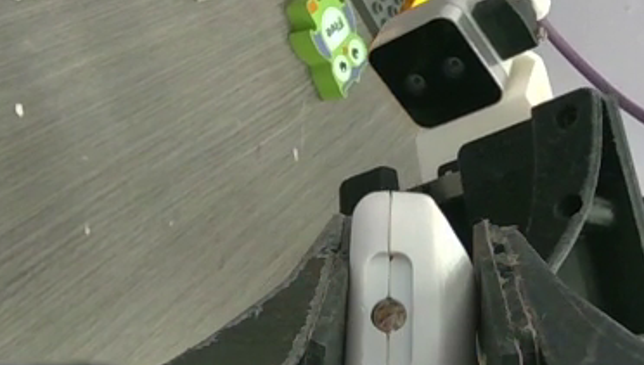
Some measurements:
Question: Could you work out the distance between the point at (92, 339) and the point at (303, 339) (metres)? Digits only.
Answer: 0.302

Question: Give an estimate of the distance between the point at (625, 244) and the point at (525, 204). (in metres) Digits only.
Answer: 0.036

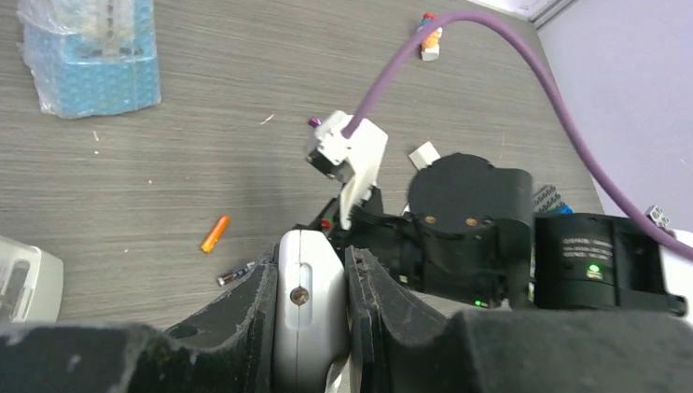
Question: Could you work out the distance between the point at (174, 50) and the point at (91, 268) (metres)? Digits only.
Answer: 0.261

Question: Give an estimate of the distance between the point at (62, 7) and the point at (174, 283). (in metres) Digits only.
Answer: 0.243

